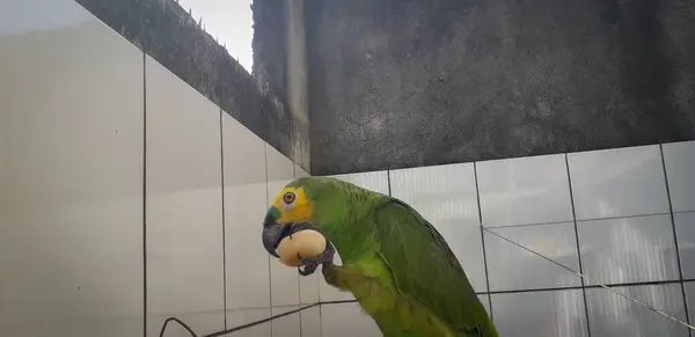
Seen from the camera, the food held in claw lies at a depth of 0.66 m.
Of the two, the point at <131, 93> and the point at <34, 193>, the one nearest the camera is the point at <34, 193>.
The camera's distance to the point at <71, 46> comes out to 0.62 m.
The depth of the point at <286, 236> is 0.66 m.
